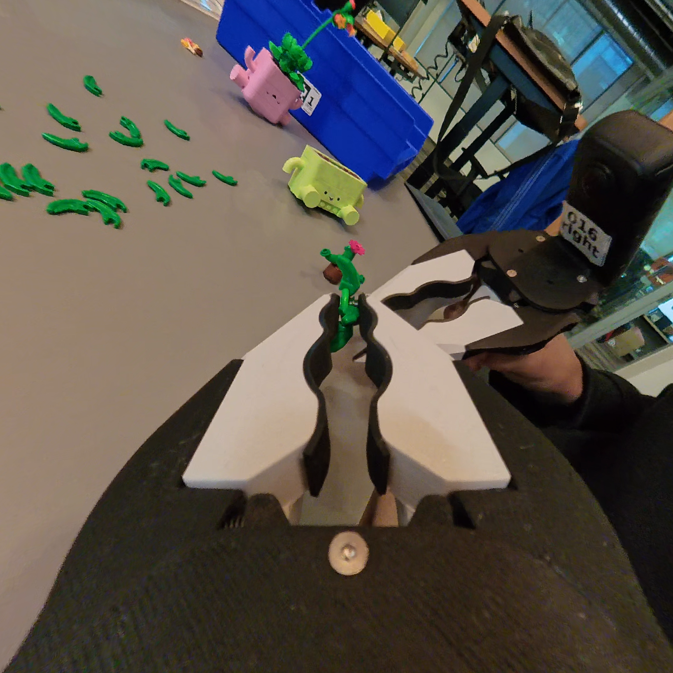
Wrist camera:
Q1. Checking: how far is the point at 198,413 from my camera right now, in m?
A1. 0.080 m.

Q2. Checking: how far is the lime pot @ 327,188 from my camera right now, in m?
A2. 0.309 m.

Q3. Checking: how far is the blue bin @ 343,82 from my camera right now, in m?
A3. 0.394 m.

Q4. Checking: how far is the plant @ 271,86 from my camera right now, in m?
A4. 0.348 m.

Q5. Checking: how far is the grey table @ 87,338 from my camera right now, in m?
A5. 0.143 m.

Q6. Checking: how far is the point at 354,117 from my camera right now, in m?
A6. 0.411 m.

